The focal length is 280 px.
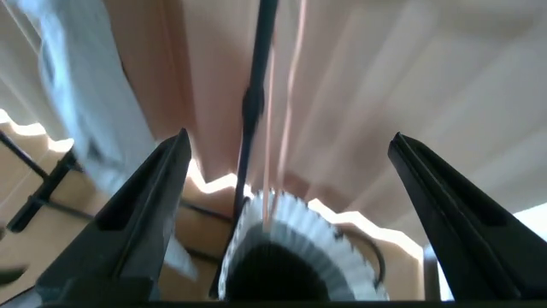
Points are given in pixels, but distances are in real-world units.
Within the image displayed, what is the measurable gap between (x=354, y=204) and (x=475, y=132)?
0.568 meters

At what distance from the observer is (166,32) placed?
0.573 meters

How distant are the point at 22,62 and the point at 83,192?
51.7 cm

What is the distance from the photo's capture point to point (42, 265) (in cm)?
91.4

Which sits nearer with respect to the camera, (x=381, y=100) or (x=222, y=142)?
(x=381, y=100)

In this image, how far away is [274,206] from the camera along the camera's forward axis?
756 millimetres

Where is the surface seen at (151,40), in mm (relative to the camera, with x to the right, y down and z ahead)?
(-256, -245, 592)

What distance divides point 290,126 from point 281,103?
101 mm

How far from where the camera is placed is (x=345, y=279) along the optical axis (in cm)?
71.6

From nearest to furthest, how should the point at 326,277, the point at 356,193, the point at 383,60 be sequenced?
the point at 383,60 → the point at 326,277 → the point at 356,193

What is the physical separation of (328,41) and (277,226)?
1.729ft

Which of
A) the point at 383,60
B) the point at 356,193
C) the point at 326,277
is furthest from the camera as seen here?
the point at 356,193

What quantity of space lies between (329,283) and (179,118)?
642 mm

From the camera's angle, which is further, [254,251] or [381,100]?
[254,251]

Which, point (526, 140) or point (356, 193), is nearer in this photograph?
point (526, 140)

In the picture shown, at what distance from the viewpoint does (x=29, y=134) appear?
3.540 ft

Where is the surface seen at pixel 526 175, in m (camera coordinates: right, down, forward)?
(0.706, 0.057, 0.760)

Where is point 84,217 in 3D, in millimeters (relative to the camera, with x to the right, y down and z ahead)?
(-681, 228, 1003)

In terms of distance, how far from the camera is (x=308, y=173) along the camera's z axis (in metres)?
1.018

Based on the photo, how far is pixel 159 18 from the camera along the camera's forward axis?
0.543m

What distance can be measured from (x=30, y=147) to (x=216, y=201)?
75.3 centimetres

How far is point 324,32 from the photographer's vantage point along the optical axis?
0.520 metres

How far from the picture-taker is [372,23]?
49.1cm
